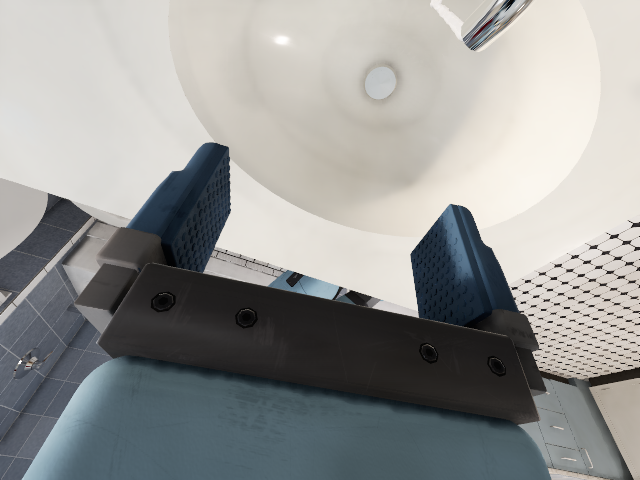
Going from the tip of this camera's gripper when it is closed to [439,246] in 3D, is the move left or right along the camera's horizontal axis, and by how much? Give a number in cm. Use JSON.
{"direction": "right", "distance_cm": 4.6}

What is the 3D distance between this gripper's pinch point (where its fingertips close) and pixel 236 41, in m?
0.284

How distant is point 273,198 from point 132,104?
0.592 ft

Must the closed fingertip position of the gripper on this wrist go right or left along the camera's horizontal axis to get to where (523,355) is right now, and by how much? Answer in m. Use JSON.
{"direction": "right", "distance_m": 0.052}

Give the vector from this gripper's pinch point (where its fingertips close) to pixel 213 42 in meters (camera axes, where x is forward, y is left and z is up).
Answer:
(0.153, 0.114, 0.185)

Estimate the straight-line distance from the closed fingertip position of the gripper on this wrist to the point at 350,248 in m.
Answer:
0.305

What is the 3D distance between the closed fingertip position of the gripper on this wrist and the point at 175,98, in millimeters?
259

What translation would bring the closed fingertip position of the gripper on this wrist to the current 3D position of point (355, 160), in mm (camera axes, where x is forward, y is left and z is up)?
(295, -48, 106)

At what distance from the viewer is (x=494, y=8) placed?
156mm

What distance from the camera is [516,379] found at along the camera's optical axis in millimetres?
67

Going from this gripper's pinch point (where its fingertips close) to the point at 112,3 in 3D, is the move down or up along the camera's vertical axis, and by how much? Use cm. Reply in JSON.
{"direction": "up", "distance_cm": 18.3}

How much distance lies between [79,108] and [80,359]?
93.18 inches

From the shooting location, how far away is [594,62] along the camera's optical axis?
9.23 inches

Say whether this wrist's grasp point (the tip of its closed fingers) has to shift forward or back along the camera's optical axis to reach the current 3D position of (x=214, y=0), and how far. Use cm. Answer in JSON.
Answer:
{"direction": "forward", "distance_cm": 12.4}

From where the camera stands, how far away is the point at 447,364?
2.57 inches

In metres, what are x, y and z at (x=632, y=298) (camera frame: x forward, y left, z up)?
(1.905, -2.130, -0.399)

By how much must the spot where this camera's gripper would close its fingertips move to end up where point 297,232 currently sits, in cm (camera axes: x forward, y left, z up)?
(28.6, 4.0, -0.4)

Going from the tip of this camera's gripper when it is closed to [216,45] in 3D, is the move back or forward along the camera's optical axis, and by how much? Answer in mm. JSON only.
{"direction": "forward", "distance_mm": 158}

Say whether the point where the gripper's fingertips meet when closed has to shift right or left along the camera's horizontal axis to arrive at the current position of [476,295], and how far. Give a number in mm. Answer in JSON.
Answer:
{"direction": "right", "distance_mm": 46}
